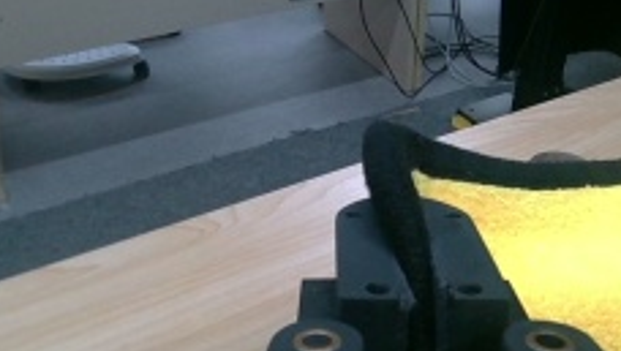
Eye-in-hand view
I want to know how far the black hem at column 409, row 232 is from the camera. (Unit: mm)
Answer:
About 92 mm.
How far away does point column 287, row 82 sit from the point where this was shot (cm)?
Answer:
About 185.3 cm.
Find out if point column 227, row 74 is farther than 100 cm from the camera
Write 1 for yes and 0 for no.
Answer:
1
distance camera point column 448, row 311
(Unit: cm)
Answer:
About 7.8 cm.
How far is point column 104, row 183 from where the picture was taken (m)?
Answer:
About 1.463 m.
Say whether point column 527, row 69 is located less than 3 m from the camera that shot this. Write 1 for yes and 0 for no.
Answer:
1
